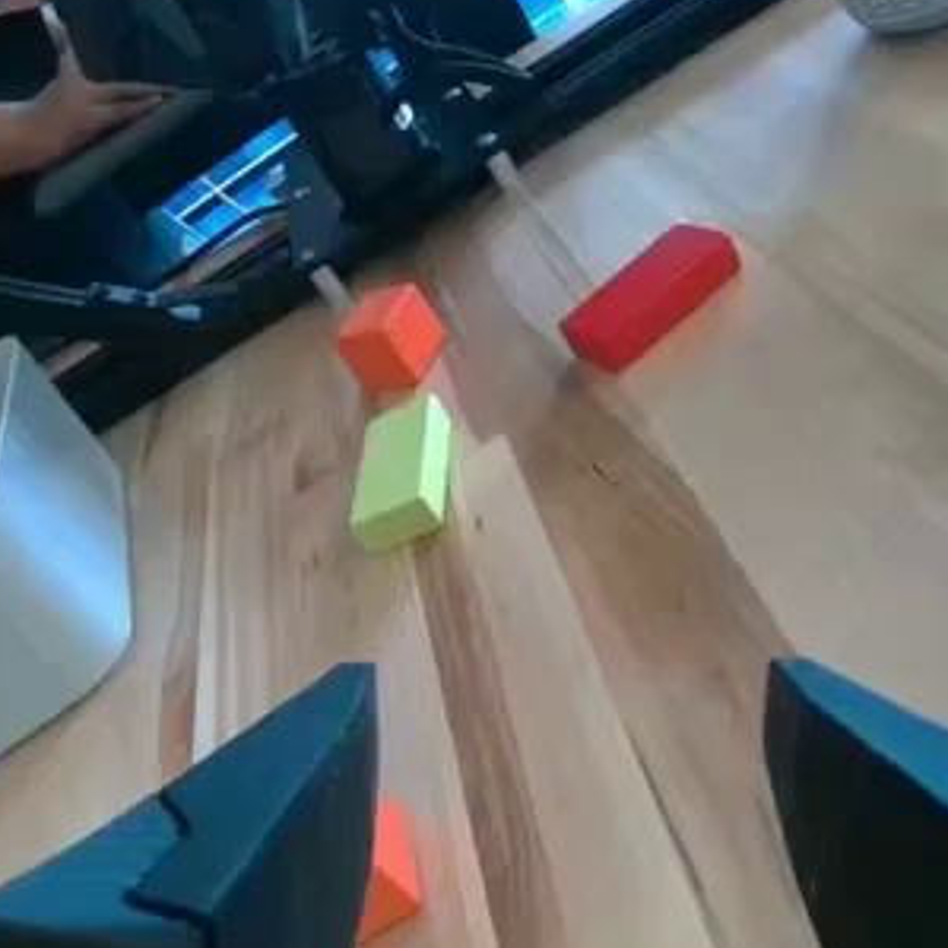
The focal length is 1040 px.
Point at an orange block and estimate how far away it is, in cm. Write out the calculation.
Location: (391, 331)
Edge pixels: (352, 366), (434, 311)
Size in pixels = √((434 − 352)² + (366 − 311)²) = 99 px
True size ≈ 4.1 cm
Depth = focal length × true size / size in pixels = 1040 × 4.1 / 99 = 43.1 cm
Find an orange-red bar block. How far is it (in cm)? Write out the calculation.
Location: (397, 914)
Edge pixels: (387, 931), (406, 815)
Size in pixels = √((406 − 387)² + (931 − 815)²) = 118 px
True size ≈ 2.9 cm
Depth = focal length × true size / size in pixels = 1040 × 2.9 / 118 = 25.6 cm
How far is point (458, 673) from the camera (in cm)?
28.5
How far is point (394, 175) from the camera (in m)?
0.52
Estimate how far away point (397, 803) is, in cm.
26.4
